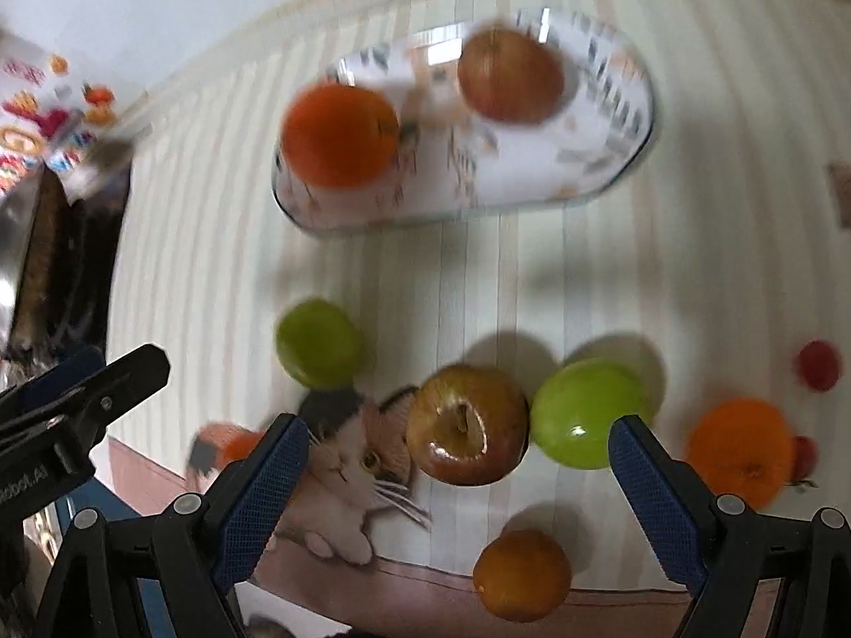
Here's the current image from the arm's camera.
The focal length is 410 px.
If the brown apple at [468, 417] is tapped gently on its right side as the camera sees it, so it shifts a bit, are the small orange at [340, 134] and the brown apple further apart or closer together afterwards?
(1) closer together (2) further apart
Answer:
(1)
If a laser dot intended for the brown apple fell on the small orange at [340, 134], would the dot be off to the left or right of where it should be?
(1) right (2) left
Answer:
(2)
